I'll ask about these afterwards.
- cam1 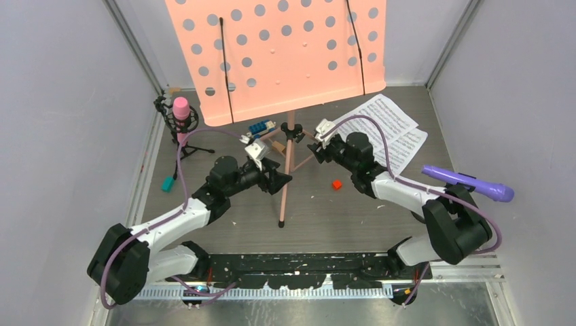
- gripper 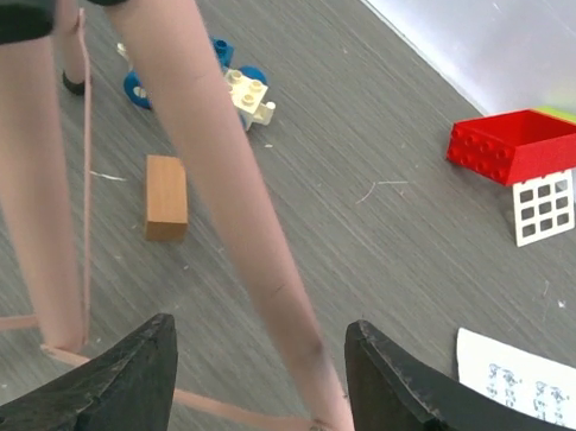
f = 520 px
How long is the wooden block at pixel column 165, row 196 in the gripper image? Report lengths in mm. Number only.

56

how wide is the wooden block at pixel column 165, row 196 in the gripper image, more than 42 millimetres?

no

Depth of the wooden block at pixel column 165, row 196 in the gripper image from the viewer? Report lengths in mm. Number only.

319

